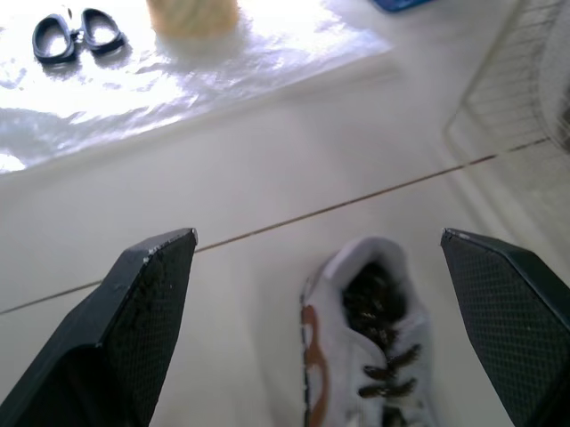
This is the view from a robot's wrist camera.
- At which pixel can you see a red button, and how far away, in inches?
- I don't see the red button anywhere in the frame.
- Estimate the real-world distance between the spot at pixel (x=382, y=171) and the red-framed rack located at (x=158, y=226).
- I can't tell, because I don't see any red-framed rack.
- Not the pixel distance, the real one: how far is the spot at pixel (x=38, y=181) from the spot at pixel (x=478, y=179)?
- ~12.5 inches
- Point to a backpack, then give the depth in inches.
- I don't see a backpack.
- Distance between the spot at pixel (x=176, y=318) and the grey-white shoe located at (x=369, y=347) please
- Roughly 4.7 inches in a straight line.
